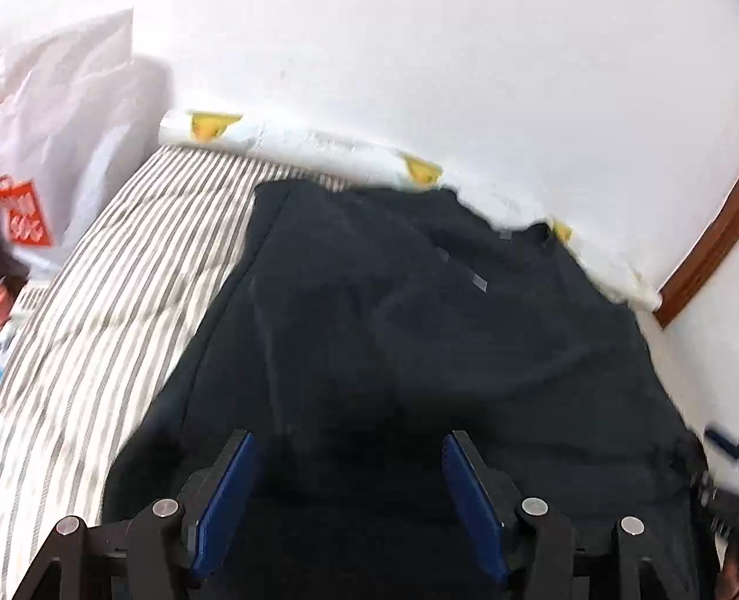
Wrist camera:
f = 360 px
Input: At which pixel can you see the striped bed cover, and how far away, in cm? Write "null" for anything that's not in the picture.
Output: (112, 301), 18.4 cm
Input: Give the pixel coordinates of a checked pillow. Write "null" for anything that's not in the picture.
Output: null
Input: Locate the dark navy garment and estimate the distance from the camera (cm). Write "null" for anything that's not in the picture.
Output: (415, 318), 23.1 cm
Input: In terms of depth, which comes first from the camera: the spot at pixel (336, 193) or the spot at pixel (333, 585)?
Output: The spot at pixel (333, 585).
